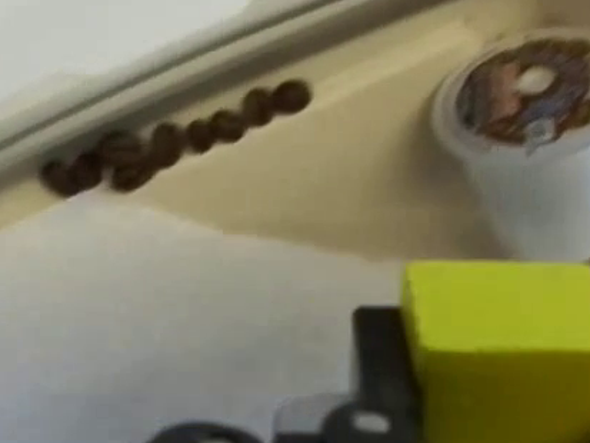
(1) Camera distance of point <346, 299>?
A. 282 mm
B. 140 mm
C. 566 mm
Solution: A. 282 mm
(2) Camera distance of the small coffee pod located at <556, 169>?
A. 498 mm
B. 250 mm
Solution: B. 250 mm
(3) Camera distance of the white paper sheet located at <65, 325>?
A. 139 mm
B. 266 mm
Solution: B. 266 mm
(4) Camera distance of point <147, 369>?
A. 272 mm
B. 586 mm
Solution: A. 272 mm
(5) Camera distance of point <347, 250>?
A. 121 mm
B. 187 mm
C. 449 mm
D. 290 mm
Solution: D. 290 mm
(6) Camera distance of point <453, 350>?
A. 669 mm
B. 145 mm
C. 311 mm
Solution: B. 145 mm
